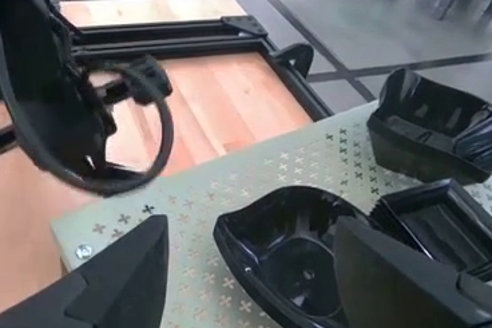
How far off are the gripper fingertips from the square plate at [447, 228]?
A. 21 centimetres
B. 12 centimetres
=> A
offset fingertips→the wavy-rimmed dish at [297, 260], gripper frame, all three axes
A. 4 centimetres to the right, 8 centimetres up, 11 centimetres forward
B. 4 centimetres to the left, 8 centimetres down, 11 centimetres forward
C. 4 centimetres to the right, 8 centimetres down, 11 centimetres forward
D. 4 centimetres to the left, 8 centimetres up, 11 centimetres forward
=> C
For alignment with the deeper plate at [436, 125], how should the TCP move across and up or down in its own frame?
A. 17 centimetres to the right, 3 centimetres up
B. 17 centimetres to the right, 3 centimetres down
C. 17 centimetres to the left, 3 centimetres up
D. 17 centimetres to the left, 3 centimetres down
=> B
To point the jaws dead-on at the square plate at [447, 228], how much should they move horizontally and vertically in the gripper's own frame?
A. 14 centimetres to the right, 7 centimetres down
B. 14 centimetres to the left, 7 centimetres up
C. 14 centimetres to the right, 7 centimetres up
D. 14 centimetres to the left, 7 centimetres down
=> A
